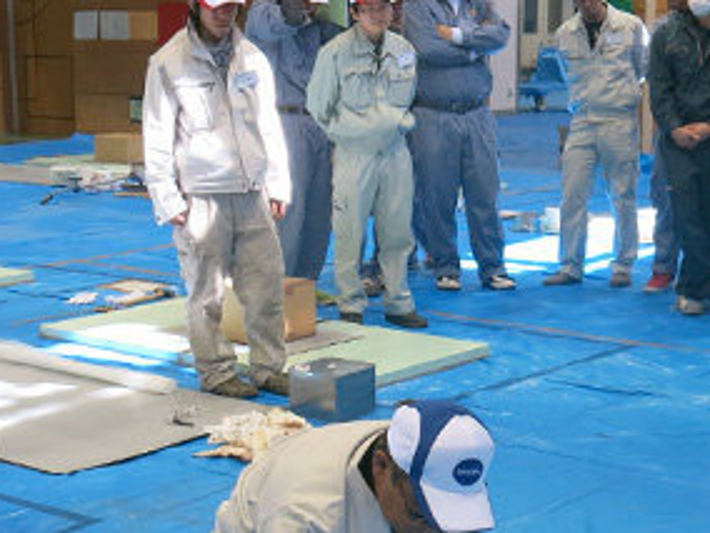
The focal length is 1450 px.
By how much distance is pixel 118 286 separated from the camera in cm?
795

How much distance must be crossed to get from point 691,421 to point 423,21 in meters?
2.94

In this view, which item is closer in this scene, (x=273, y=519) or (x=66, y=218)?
(x=273, y=519)

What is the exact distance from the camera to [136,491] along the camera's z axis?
4624 mm

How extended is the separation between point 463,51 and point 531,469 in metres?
3.21

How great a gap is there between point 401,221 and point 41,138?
10.8 metres

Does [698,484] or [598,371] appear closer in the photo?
[698,484]

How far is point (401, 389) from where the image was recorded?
5.87 m

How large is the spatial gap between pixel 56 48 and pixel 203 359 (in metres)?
11.8

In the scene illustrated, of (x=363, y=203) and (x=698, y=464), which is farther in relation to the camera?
(x=363, y=203)

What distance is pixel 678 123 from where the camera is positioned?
23.0ft

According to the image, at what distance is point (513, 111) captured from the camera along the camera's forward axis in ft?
66.7

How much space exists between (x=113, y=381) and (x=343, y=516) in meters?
3.32

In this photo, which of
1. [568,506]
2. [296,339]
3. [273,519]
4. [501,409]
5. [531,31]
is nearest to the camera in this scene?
[273,519]

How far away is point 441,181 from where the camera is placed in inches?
306

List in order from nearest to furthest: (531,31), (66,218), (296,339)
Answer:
(296,339)
(66,218)
(531,31)

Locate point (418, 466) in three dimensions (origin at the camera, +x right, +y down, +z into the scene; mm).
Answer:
(114, 357, 2575)

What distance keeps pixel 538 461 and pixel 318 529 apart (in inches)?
87.9

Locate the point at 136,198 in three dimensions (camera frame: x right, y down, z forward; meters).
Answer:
(-1.75, -0.54, 11.77)

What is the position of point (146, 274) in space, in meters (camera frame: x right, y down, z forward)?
(-1.22, 0.05, 8.55)

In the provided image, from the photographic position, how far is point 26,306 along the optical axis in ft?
25.1

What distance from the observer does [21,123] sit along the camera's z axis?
17495mm

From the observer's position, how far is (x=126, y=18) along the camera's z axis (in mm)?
15898
